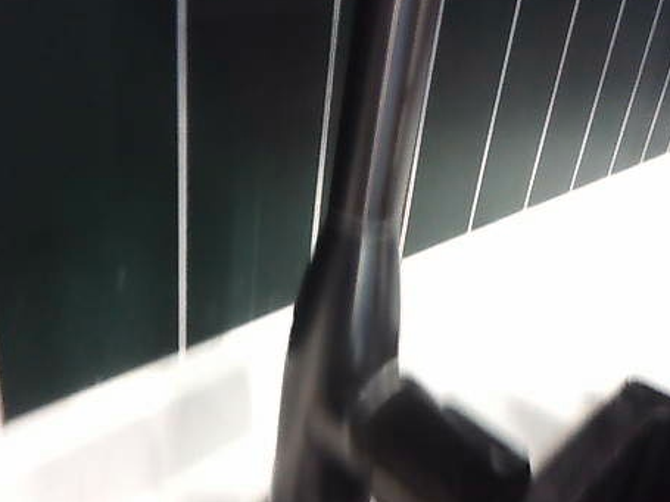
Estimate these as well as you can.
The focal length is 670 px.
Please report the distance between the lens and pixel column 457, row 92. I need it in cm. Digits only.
38.0
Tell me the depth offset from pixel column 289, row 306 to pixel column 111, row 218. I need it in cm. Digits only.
-9.5
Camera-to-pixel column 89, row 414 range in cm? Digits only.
25.1
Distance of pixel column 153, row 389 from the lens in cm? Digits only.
26.9
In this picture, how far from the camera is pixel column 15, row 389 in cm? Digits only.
23.4
